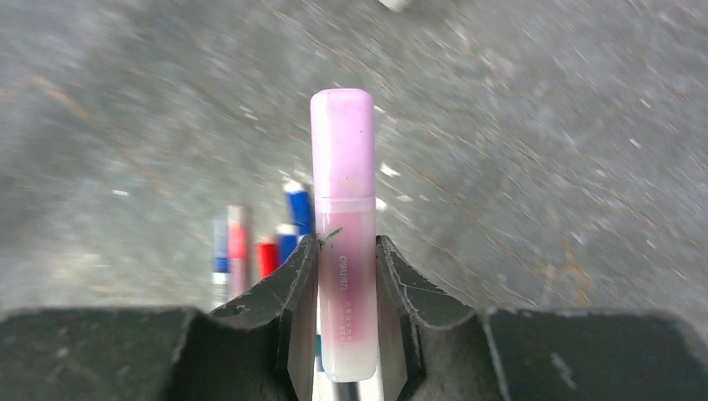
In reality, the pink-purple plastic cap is 2.3 centimetres wide.
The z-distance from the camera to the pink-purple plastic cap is 13.1 centimetres.
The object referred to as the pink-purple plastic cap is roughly 4.0 centimetres long.
